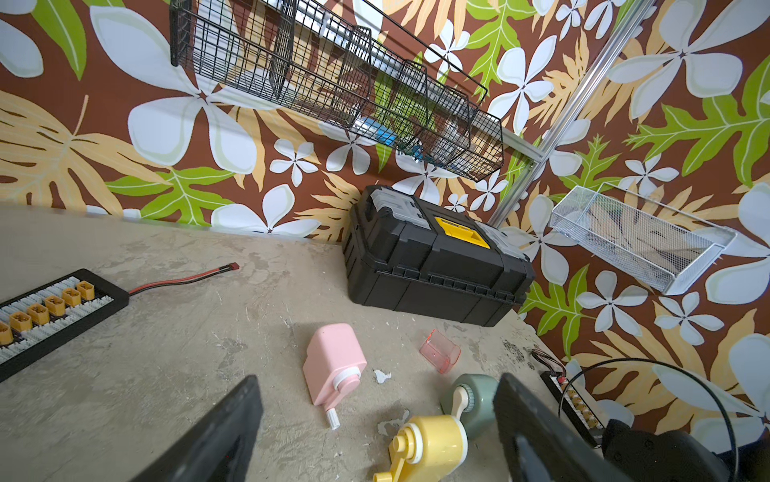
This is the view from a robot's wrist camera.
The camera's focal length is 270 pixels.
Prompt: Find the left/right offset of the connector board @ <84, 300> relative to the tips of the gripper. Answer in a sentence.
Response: The side-to-side move that centers the gripper on the connector board @ <84, 300> is 0.352 m left.

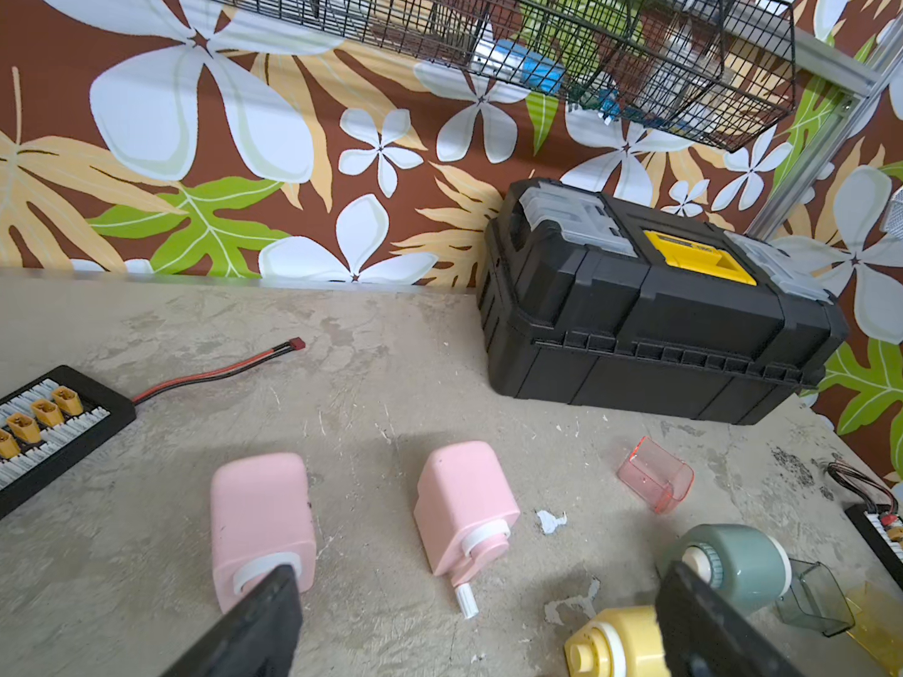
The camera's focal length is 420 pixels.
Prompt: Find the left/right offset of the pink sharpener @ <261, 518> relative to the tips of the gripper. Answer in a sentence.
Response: The side-to-side move that centers the gripper on the pink sharpener @ <261, 518> is 0.130 m left.

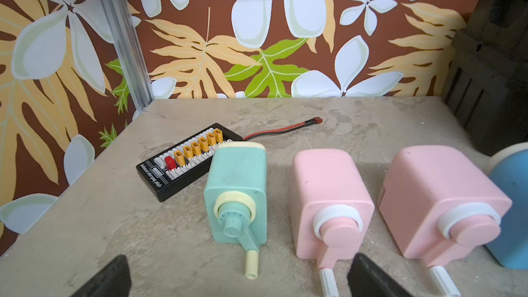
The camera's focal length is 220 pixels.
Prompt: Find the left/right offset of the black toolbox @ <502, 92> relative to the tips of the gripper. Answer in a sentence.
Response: The side-to-side move that centers the gripper on the black toolbox @ <502, 92> is 0.309 m right.

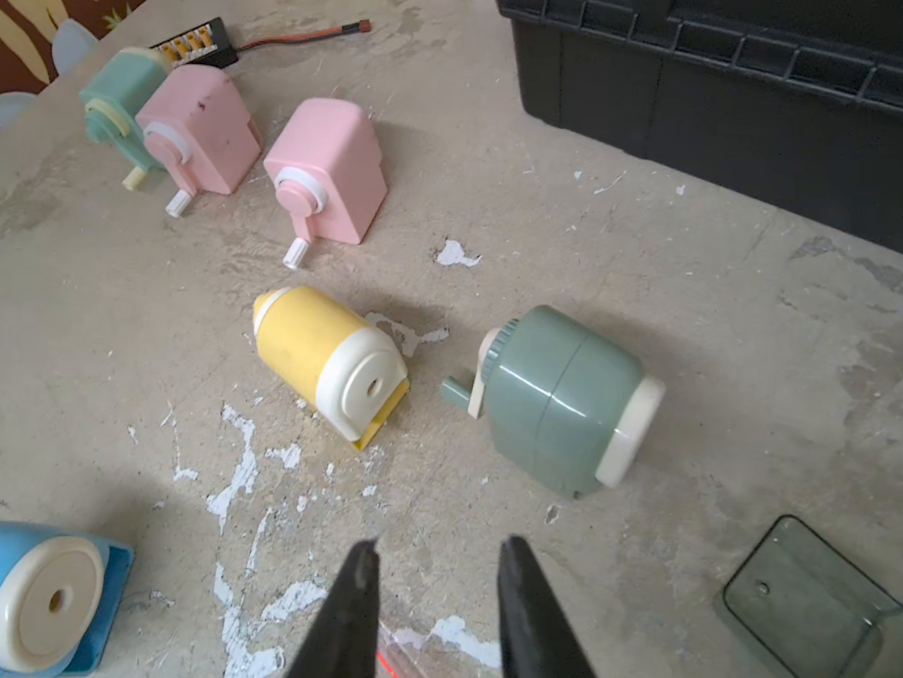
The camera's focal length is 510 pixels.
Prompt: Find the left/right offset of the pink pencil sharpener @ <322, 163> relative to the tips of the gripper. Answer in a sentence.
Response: The side-to-side move that centers the gripper on the pink pencil sharpener @ <322, 163> is 0.073 m left.

